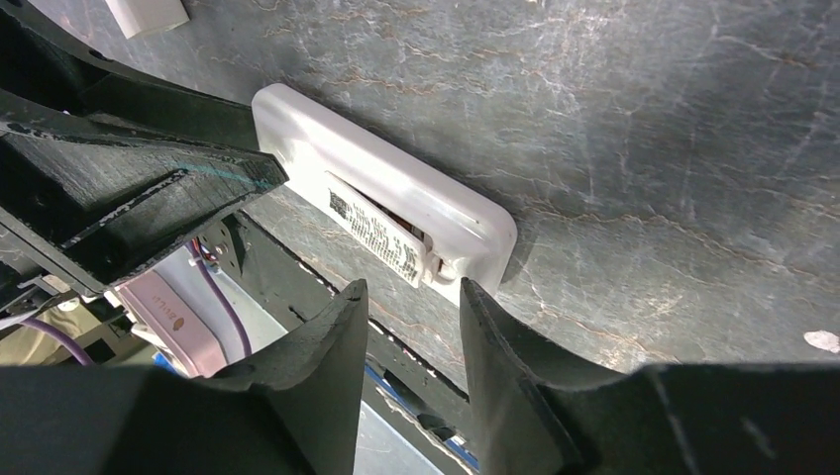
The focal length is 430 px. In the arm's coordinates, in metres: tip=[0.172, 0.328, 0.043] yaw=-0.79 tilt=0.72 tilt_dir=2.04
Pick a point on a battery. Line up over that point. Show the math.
Battery: pixel (376, 230)
Going straight down, the gripper lands at: (433, 270)
Offset right in the image ≈ -0.026 m
Offset up in the image ≈ 0.008 m
Image right, in the arm's axes = (cos(yaw), sin(yaw)) = (cos(-0.79), sin(-0.79)) = (0.704, -0.710)
Image up, in the arm's axes = (-sin(yaw), cos(yaw)) = (0.710, 0.704)
Move = offset right · image right + offset up · image up = -0.026 · (0.704, -0.710) + 0.008 · (0.710, 0.704) = (-0.013, 0.024) m
New position = tip + move = (0.172, 0.328) + (-0.013, 0.024) = (0.159, 0.352) m
Distance to move = √((-0.013)² + 0.024²) = 0.027 m
Lined up to begin with (within 0.02 m)? 0.027 ≥ 0.02, so no
